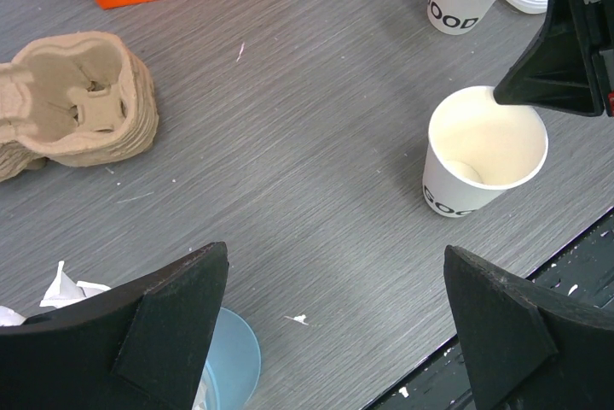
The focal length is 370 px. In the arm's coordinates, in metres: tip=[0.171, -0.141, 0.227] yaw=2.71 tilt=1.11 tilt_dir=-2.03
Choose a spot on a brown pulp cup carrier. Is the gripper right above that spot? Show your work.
Brown pulp cup carrier: pixel (68, 111)
Spot straight below the gripper: (329, 276)
Gap right in the image ≈ -0.245 m
Gap up in the image ≈ 0.150 m
Image right, in the arm's axes = (cos(yaw), sin(yaw)) = (cos(2.71), sin(2.71)) = (-0.908, 0.418)
Image up, in the arm's axes = (-sin(yaw), cos(yaw)) = (-0.418, -0.908)
Move = gap right × image right + gap up × image up = -0.245 × (-0.908, 0.418) + 0.150 × (-0.418, -0.908) = (0.160, -0.239) m
New position = tip + move = (0.171, -0.141) + (0.160, -0.239) = (0.331, -0.380) m
Distance to move = √(0.160² + (-0.239)²) = 0.288 m
Lined up (within 0.02 m)? 0.288 ≥ 0.02, so no
